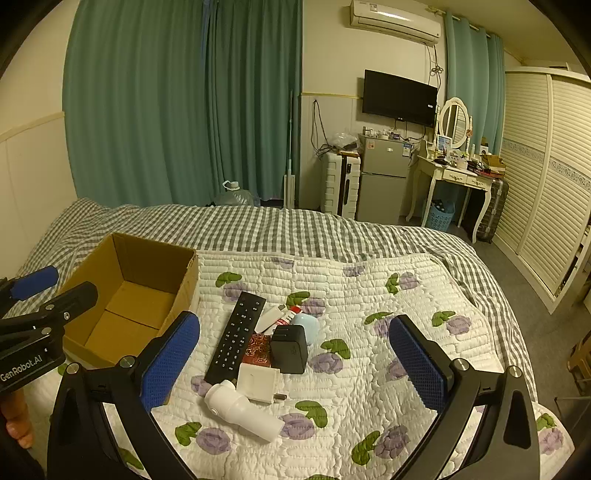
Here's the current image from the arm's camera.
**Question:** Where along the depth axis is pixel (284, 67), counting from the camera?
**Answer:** Approximately 159.8 cm

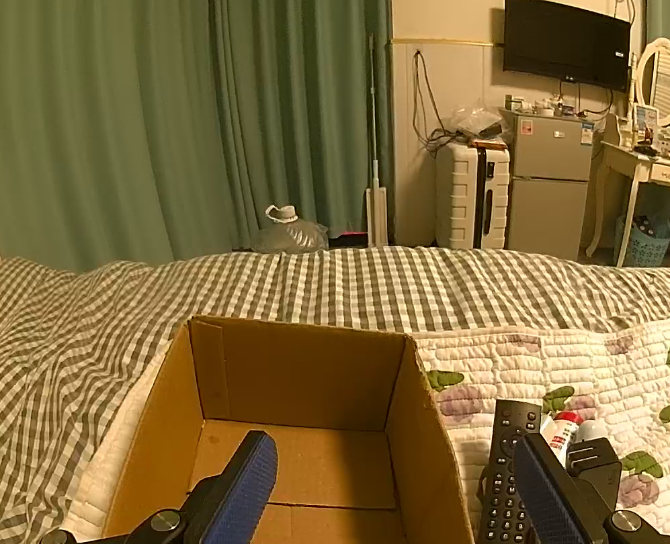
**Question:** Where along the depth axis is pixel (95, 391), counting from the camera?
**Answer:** Approximately 34.5 cm

